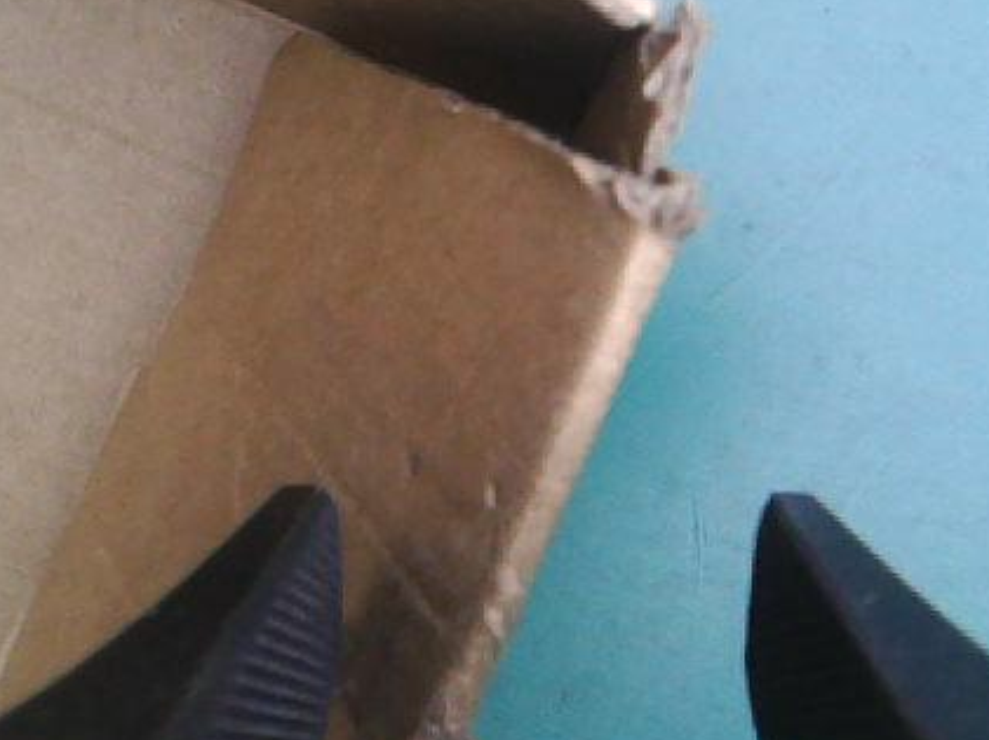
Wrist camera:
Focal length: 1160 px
the box near (224, 170) forward offset from the fingertips along the approach axis = 9.8 centimeters
the box near (224, 170) left/right of gripper = Left
up/down move to align with the box near (224, 170) (tool frame) = Up by 1.6 centimeters
